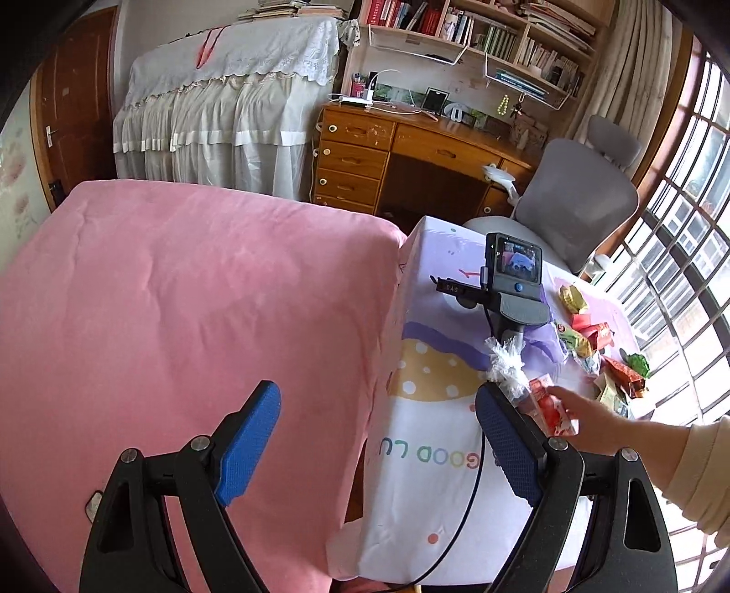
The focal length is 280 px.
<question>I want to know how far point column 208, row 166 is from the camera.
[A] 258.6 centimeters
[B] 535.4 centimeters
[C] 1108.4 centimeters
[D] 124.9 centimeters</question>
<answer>D</answer>
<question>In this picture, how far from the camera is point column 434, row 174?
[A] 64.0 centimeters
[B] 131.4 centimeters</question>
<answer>B</answer>
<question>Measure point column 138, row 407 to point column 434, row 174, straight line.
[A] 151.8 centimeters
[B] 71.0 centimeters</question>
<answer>A</answer>
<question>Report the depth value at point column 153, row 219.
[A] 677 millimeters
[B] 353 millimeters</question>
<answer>A</answer>
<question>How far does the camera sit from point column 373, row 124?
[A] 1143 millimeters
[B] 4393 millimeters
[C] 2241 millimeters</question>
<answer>A</answer>
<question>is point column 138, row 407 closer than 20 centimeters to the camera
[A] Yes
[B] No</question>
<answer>B</answer>
